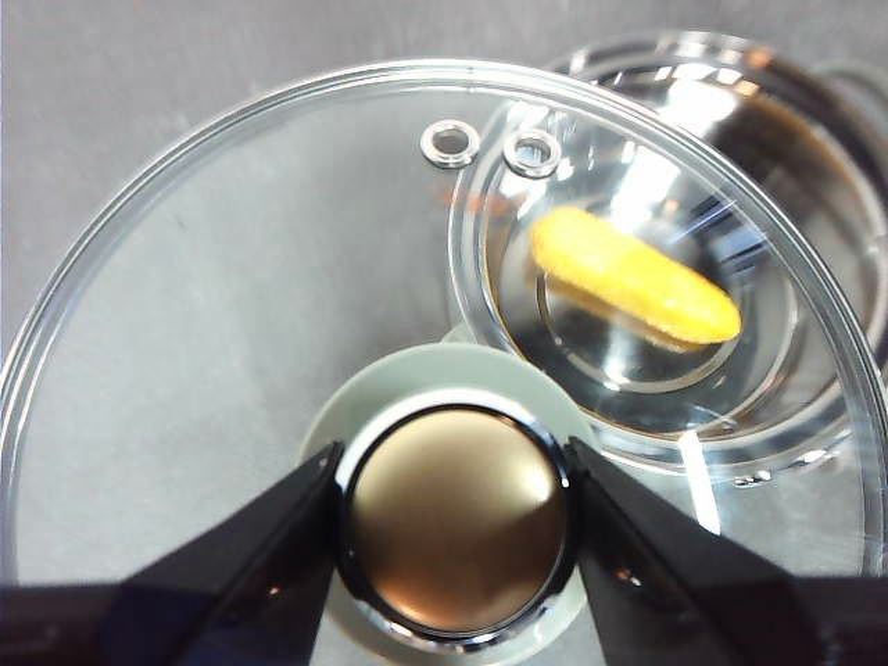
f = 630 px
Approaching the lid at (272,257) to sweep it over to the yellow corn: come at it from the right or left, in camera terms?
left
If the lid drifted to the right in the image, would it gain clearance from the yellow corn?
no
